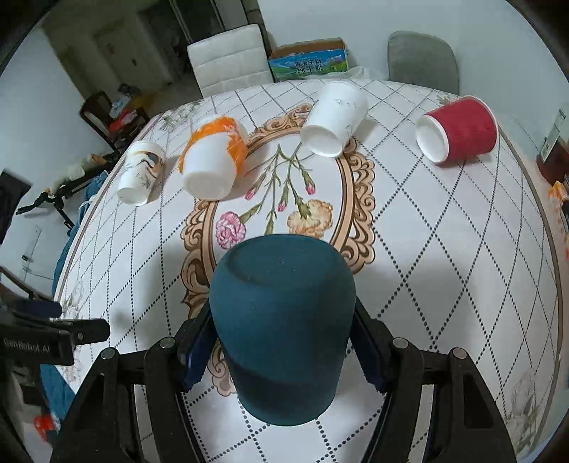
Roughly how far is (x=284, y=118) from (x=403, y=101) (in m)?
0.221

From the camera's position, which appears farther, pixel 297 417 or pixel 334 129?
pixel 334 129

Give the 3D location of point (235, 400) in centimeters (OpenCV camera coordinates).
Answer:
(-4.0, 13.5, 14.9)

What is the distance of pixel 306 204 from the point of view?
22.4 cm

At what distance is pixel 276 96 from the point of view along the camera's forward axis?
355mm

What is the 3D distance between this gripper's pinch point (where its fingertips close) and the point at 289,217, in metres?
0.110

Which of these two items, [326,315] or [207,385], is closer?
[326,315]

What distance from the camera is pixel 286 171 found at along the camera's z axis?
25.1cm

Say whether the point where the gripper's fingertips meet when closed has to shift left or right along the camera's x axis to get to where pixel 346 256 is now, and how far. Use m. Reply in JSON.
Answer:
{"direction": "right", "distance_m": 0.055}

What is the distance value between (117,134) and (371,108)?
2.313 metres

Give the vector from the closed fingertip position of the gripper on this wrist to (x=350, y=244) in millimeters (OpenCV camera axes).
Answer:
(61, -34, 66)

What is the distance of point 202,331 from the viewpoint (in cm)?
8.4

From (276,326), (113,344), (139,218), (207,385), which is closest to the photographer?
(276,326)

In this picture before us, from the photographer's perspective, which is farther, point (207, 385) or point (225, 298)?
point (207, 385)

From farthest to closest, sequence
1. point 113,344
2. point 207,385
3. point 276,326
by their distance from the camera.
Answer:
point 113,344 > point 207,385 > point 276,326

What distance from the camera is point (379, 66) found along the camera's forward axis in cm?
76.6

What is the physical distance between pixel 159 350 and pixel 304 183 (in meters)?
0.213

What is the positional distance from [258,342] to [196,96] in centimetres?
319.5

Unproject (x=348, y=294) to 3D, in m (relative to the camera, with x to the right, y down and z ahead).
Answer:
(0.026, 0.020, 0.081)

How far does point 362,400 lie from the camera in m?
0.131

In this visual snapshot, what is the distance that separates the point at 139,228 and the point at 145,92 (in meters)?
4.634

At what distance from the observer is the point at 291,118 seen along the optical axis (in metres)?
0.306

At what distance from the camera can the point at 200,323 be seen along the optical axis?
88 millimetres

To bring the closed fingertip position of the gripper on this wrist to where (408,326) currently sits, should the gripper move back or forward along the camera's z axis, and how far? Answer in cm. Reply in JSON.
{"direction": "forward", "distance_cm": 2.1}

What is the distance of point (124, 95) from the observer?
2.156 m

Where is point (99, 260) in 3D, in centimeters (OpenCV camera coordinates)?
(-30.0, 3.0, 26.2)

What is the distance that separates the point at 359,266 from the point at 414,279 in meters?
0.053
